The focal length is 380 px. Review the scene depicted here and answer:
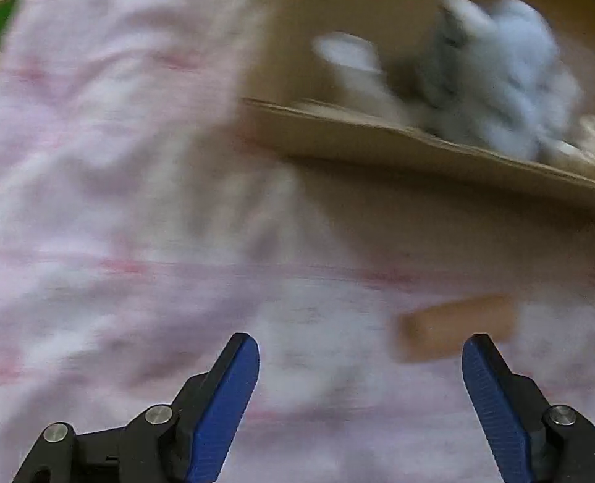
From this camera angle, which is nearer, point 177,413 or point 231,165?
point 177,413

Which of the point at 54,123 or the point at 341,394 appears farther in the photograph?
the point at 54,123

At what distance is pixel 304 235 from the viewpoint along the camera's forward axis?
17.2 cm

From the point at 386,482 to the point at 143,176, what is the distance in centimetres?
17.8

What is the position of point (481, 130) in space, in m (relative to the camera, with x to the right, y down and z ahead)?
(0.070, -0.044, 0.131)

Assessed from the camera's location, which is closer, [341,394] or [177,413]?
[177,413]

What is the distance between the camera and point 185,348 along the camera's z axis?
157mm

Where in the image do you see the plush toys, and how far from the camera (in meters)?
[495,78], 0.116 meters

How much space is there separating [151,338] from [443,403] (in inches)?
5.28

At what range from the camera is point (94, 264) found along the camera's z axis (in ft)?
0.54

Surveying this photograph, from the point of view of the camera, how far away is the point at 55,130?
201 mm

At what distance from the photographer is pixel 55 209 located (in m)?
0.17

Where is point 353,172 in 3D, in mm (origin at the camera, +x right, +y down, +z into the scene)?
(27, -34, 181)

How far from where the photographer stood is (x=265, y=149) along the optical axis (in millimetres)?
184

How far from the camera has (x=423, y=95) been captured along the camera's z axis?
180 millimetres

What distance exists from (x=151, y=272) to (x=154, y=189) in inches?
1.51

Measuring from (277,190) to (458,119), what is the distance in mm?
88

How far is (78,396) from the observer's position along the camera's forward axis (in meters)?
0.15
